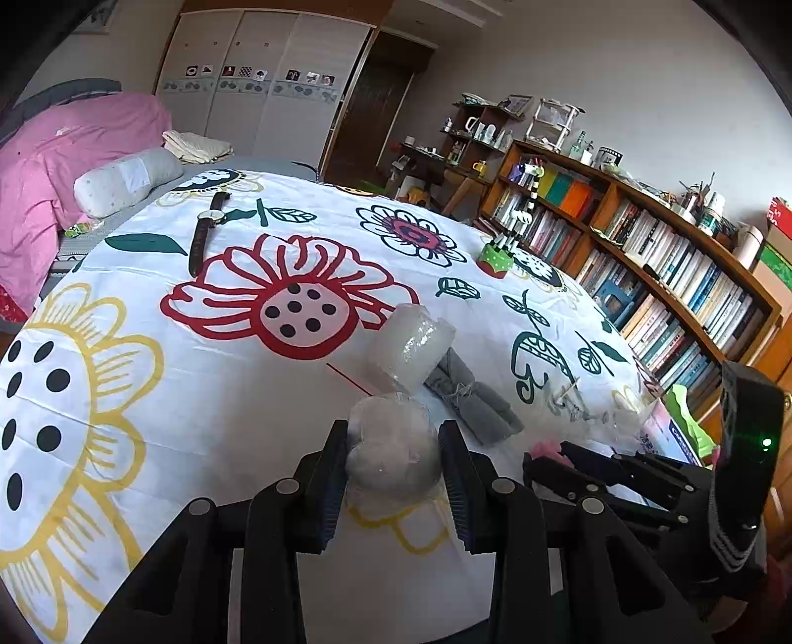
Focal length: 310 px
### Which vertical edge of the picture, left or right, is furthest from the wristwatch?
Right.

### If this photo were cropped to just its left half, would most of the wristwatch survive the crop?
Yes.

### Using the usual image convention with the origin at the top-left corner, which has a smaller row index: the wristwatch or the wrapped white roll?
The wristwatch.

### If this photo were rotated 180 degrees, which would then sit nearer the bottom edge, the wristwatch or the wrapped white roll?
The wristwatch.

